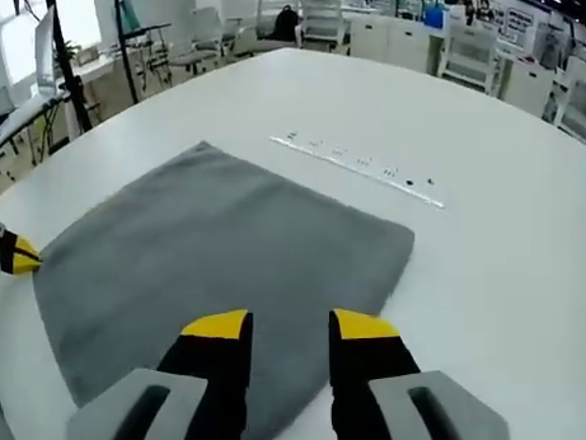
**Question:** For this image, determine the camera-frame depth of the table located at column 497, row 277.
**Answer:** 0.23 metres.

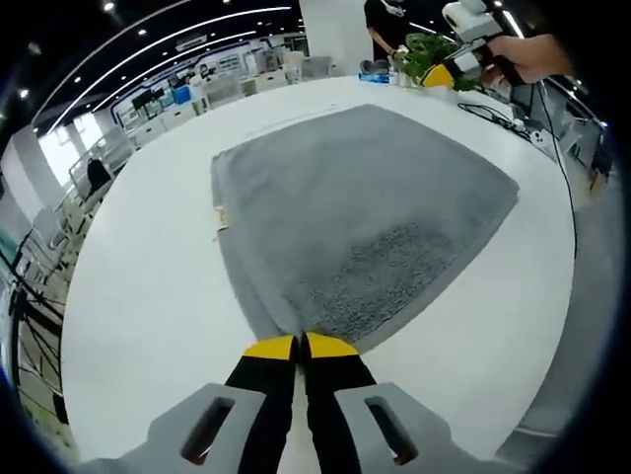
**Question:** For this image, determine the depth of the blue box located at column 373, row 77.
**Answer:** 0.73 metres.

